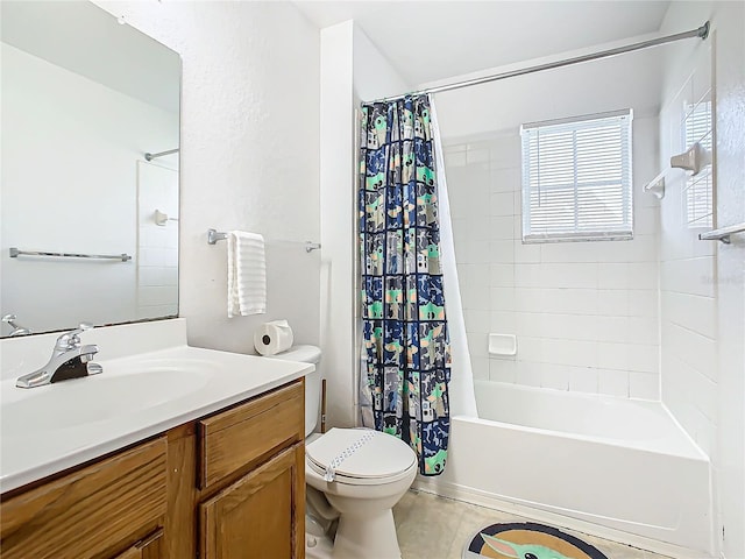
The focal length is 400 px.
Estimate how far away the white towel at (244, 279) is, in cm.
155.4
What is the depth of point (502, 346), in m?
2.660
